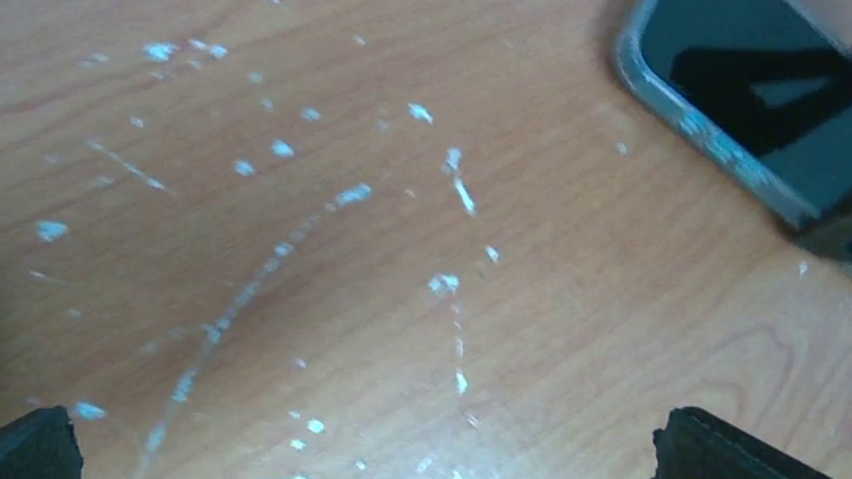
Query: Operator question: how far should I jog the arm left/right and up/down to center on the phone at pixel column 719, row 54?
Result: 12.6 cm to the right; 3.5 cm up
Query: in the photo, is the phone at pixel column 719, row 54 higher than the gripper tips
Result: yes
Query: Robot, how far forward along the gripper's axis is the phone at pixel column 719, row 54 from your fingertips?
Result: 15.2 cm
